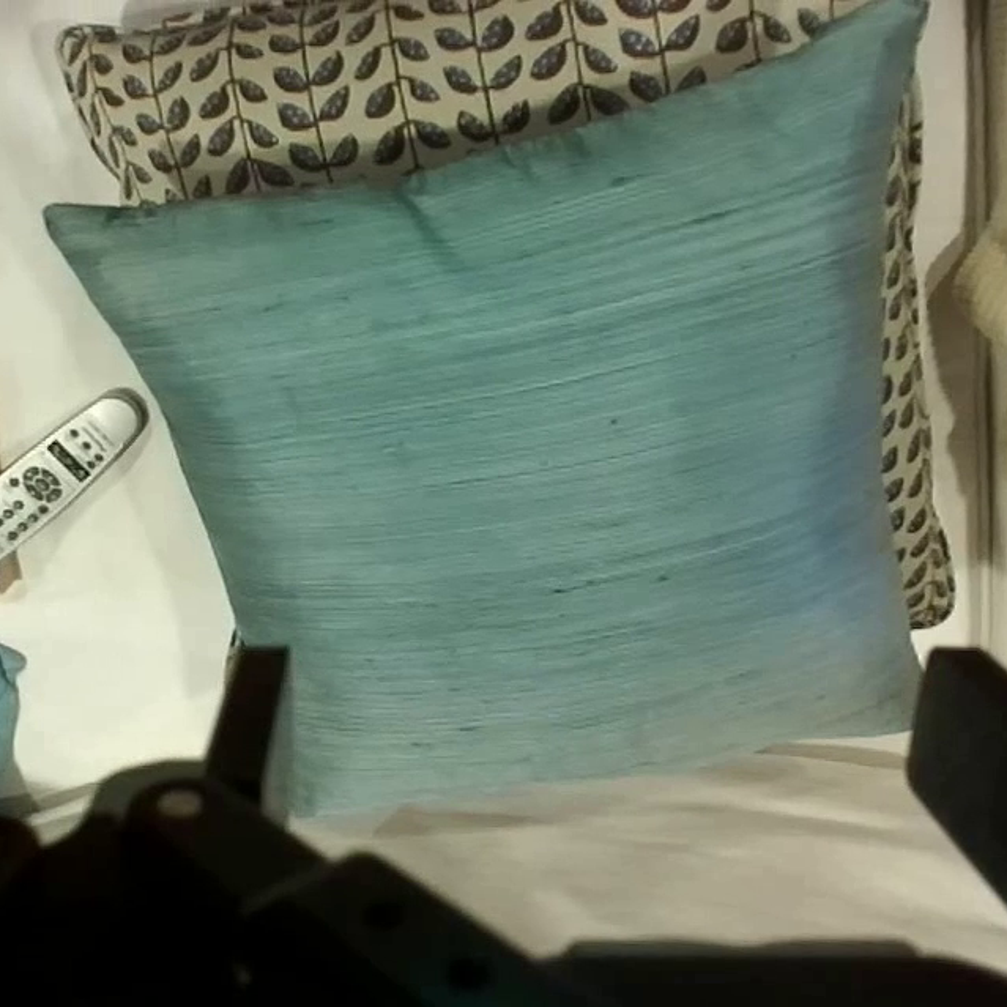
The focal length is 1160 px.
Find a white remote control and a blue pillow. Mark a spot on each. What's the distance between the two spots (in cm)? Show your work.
White remote control: at (74, 454), depth ≈ 82.4 cm
Blue pillow: at (508, 364), depth ≈ 49.2 cm
Gap across the image ≈ 27.2 cm
Depth gap = 82.4 − 49.2 = 33.2 cm
Total distance = √(gap across the image² + depth gap²) = √(27.2² + 33.2²) = 42.9 cm
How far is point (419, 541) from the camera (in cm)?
53.2
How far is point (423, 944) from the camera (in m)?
0.088
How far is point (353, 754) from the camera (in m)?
0.617
